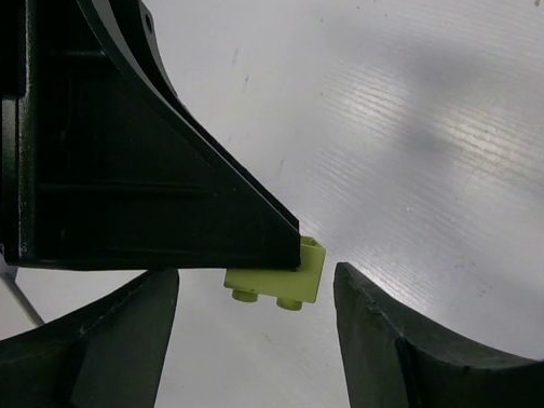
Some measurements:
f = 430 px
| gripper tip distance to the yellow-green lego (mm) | 22 |
